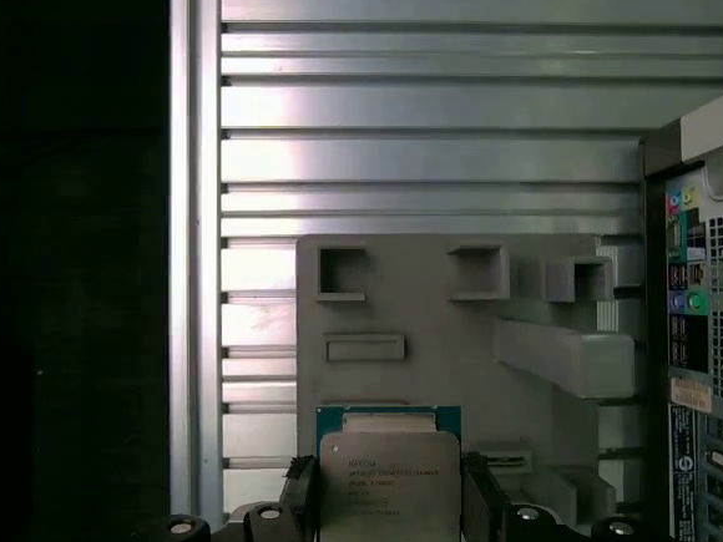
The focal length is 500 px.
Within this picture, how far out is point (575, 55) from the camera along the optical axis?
0.371 meters

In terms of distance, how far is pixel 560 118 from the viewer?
1.208 feet

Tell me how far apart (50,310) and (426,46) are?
1.153m

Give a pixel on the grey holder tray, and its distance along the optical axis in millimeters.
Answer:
[435,313], 353 millimeters

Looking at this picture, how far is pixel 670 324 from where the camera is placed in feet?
1.131

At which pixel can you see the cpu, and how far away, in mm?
(389,491), 147 mm

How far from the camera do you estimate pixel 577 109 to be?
1.210 feet

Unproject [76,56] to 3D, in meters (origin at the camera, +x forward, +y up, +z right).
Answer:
(1.178, 0.514, -0.682)

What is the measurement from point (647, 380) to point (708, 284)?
8.3 centimetres

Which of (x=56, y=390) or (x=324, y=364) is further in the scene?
(x=56, y=390)

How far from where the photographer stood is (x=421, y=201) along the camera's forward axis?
0.364 m

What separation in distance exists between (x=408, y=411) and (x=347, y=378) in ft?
0.618

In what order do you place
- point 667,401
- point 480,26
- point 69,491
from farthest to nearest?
point 69,491, point 480,26, point 667,401

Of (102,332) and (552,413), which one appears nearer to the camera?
(552,413)

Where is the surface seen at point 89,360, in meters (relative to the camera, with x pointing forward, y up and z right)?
(1.161, -0.214, -0.650)

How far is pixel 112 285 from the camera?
3.829 ft

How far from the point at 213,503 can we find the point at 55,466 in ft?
3.471

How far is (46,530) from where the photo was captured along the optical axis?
44.98 inches

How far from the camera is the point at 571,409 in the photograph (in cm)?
35.4
